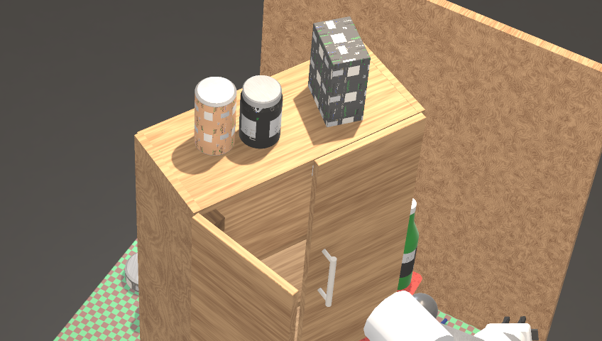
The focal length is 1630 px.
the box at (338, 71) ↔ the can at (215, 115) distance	0.2 meters
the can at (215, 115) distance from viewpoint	2.6 meters
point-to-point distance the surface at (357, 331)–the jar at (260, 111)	0.7 meters
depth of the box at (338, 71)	2.6 meters
